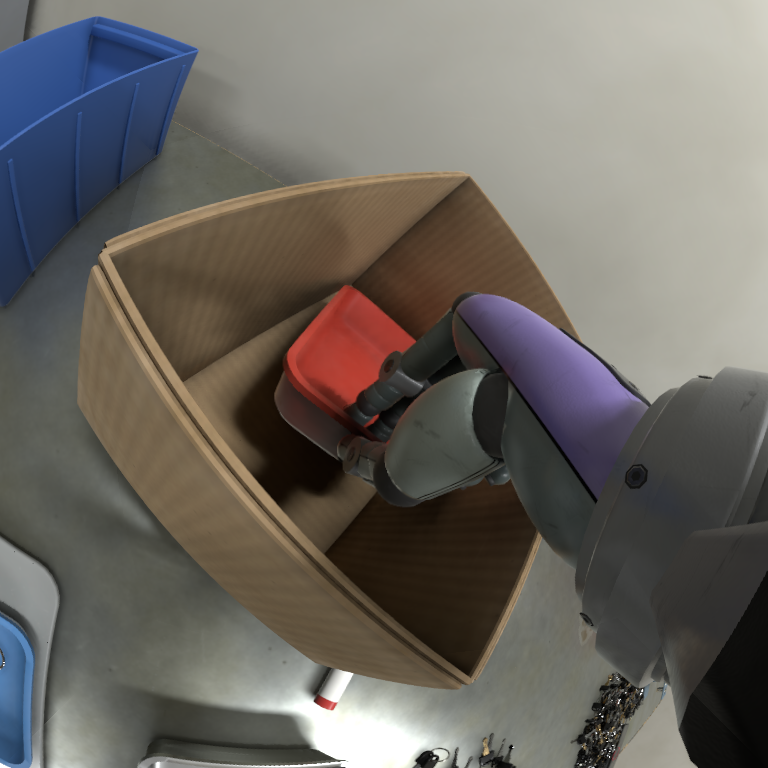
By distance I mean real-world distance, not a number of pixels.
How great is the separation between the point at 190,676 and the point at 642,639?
0.26 m

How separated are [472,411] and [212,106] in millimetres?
455

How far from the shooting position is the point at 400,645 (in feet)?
0.25

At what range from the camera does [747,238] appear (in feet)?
0.78

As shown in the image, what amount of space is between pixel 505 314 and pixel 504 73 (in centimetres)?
30.7

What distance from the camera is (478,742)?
0.783ft

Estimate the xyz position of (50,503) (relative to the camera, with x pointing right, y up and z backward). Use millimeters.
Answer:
(-209, -75, -135)

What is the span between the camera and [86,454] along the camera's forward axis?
0.530 feet

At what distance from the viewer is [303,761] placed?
5.23 inches

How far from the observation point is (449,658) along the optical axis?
0.314ft

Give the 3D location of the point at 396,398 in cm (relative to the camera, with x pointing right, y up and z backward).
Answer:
(0.6, -0.7, -15.6)

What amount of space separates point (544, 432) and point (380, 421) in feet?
0.38

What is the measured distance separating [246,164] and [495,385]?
1.285ft

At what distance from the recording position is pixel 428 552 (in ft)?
0.54

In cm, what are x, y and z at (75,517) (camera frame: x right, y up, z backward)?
(-19.3, -8.3, -14.4)

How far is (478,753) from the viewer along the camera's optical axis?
0.23m

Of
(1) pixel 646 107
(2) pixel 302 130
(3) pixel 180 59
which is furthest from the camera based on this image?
(2) pixel 302 130

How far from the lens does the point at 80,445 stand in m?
0.16

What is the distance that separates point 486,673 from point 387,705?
141mm

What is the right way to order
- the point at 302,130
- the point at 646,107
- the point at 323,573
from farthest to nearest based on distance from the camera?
the point at 302,130 → the point at 646,107 → the point at 323,573

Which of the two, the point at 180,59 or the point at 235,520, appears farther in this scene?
the point at 180,59

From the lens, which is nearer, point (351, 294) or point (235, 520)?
point (235, 520)

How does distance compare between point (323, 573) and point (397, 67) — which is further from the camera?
point (397, 67)
